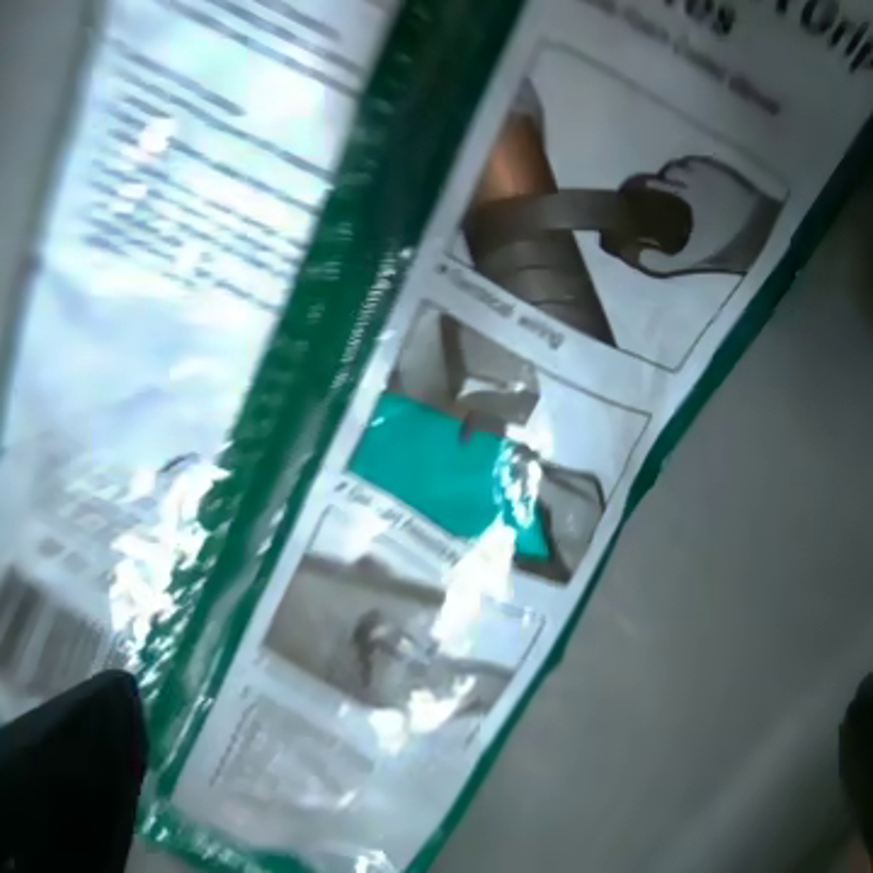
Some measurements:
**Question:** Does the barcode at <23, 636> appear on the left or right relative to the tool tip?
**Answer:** left

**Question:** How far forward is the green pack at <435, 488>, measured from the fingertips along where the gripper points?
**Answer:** 6.9 centimetres

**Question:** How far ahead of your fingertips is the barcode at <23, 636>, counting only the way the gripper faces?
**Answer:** 7.9 centimetres

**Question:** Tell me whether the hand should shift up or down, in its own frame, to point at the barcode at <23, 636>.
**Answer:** down

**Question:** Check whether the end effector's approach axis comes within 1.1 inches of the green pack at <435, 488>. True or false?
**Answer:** true

